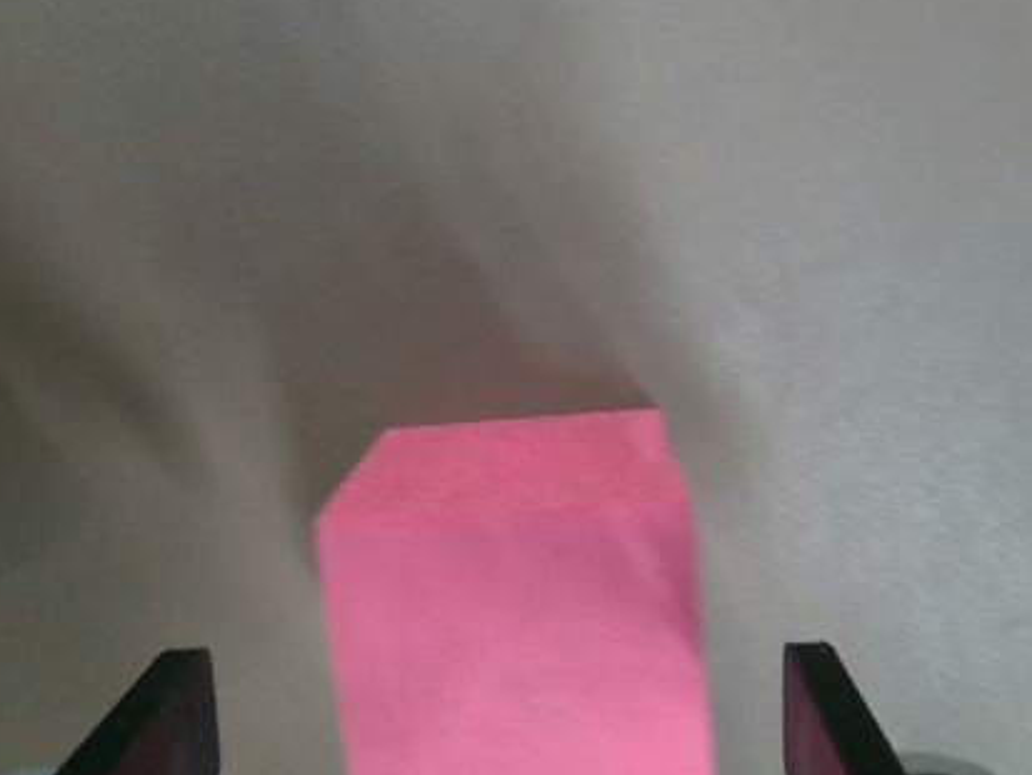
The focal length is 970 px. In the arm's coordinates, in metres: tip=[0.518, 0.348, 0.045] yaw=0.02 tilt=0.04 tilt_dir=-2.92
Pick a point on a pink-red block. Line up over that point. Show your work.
Pink-red block: pixel (523, 663)
Going straight down, the gripper lands at: (501, 658)
Gap right in the image ≈ 0.004 m
Gap up in the image ≈ 0.005 m
Image right, in the arm's axes = (cos(yaw), sin(yaw)) = (cos(0.02), sin(0.02)) = (1.000, 0.020)
Image up, in the arm's axes = (-sin(yaw), cos(yaw)) = (-0.020, 1.000)
Move = gap right · image right + gap up · image up = 0.004 · (1.000, 0.020) + 0.005 · (-0.020, 1.000) = (0.004, 0.005) m
Goal = tip + move = (0.518, 0.348) + (0.004, 0.005) = (0.522, 0.353) m
Length of the move = √(0.004² + 0.005²) = 0.006 m
Lined up before moving (within 0.02 m)? 0.006 < 0.02, so yes
